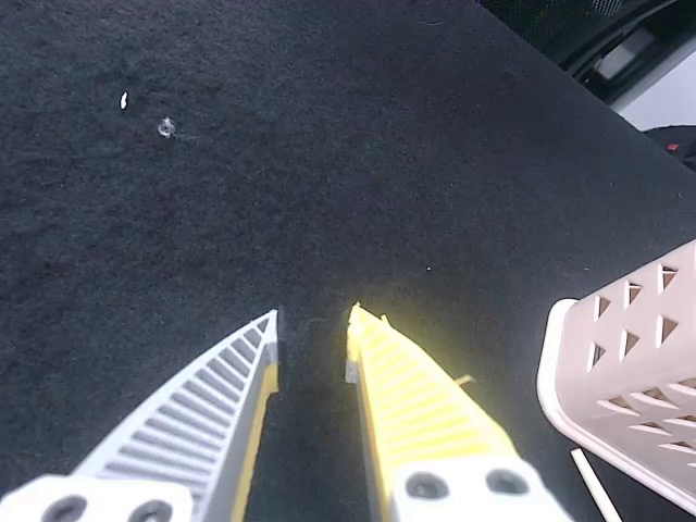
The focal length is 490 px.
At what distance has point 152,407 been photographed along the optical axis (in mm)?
98

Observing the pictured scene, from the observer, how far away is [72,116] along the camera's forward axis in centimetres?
19.2

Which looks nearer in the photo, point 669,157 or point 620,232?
point 620,232

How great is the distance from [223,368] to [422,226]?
0.484 ft

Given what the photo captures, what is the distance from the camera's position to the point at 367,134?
25.1 centimetres

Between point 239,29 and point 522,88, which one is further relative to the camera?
point 522,88

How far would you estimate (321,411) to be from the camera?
7.07 inches

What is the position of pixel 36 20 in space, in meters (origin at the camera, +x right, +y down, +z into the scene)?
(-0.124, -0.097, 0.204)

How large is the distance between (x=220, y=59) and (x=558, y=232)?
0.199 meters

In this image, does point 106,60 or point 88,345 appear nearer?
point 88,345

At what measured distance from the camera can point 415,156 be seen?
257 mm

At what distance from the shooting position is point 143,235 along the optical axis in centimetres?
18.3

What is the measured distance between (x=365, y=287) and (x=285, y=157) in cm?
7.0

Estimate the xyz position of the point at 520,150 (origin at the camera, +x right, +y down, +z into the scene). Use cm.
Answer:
(10.9, -6.1, 29.4)

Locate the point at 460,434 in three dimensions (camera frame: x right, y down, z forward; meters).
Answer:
(0.023, 0.033, 0.091)

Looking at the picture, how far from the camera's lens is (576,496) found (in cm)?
20.4

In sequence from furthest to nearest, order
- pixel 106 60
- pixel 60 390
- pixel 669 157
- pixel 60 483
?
pixel 669 157 > pixel 106 60 > pixel 60 390 > pixel 60 483

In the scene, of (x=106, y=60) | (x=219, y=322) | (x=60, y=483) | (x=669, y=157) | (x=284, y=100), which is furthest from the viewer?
(x=669, y=157)

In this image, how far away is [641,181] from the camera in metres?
0.330

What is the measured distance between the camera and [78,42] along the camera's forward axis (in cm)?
20.8

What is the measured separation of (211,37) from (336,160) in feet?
0.278

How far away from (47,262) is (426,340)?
146 mm

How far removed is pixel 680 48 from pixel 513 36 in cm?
126.1
